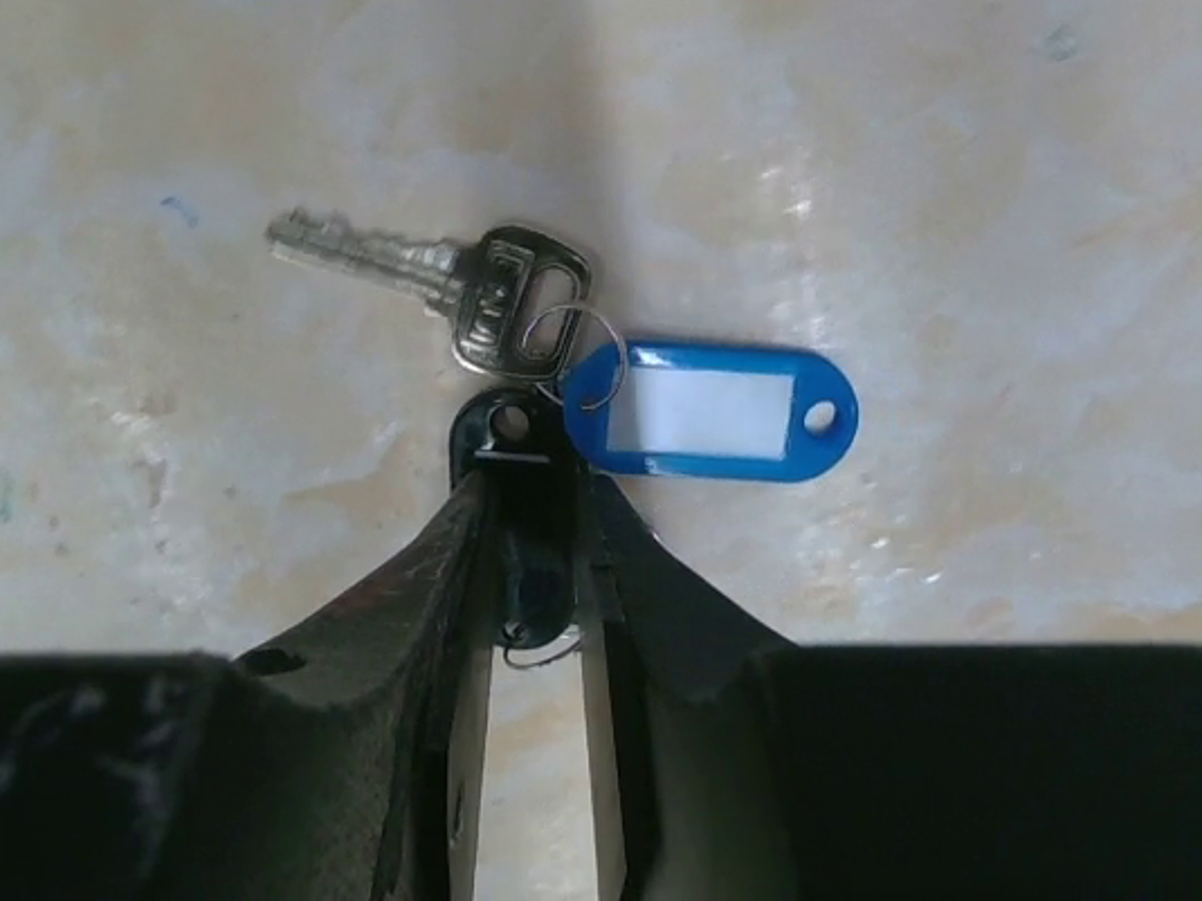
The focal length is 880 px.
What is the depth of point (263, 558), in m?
0.16
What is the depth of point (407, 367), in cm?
14.9
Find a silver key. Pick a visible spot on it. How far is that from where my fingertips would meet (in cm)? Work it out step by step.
Where the fingertips would meet: at (541, 488), depth ≈ 14.9 cm
Silver key: at (486, 284), depth ≈ 14.4 cm
Ahead = object depth − fingertip depth = 14.4 − 14.9 = -0.5 cm
Right of the fingertips ≈ -0.9 cm
Down from the fingertips ≈ -3.4 cm
Straight-line distance = √(ahead² + right² + down²) = √((-0.5)² + (-0.9)² + (-3.4)²) = 3.6 cm
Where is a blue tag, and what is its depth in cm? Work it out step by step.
Location: (702, 407)
Opposite edges: (564, 402), (857, 418)
Span in the image = √((857 − 564)² + (418 − 402)²) = 293 px
True span ≈ 4.9 cm
Depth = focal length × true span / span in the image = 880 × 4.9 / 293 = 14.7 cm
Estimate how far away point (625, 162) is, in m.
0.14
